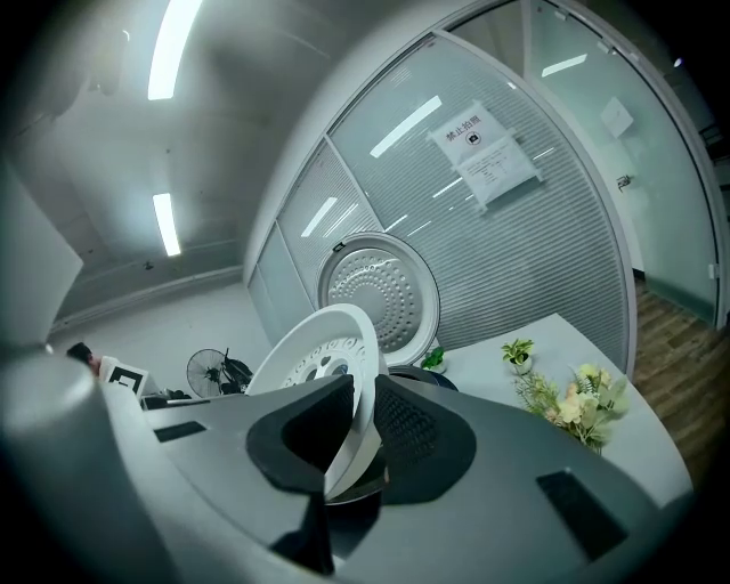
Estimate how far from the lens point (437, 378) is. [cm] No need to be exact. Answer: 22 cm
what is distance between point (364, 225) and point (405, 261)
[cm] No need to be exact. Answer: 89 cm
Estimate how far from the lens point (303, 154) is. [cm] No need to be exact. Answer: 122 cm
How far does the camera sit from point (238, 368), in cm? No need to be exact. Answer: 153 cm
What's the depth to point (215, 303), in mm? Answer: 2678 mm
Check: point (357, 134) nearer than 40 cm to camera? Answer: no
